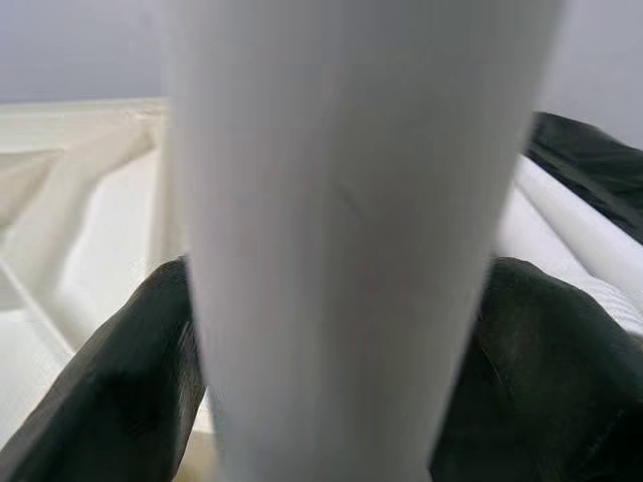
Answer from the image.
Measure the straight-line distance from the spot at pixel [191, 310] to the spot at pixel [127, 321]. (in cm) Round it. 1cm
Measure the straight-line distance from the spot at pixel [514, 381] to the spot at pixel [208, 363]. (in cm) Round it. 5cm
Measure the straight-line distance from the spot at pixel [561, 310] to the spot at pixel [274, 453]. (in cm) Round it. 5cm
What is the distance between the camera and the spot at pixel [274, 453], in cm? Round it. 6cm
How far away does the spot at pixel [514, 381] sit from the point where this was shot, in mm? 73mm
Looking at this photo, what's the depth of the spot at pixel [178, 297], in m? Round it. 0.07m
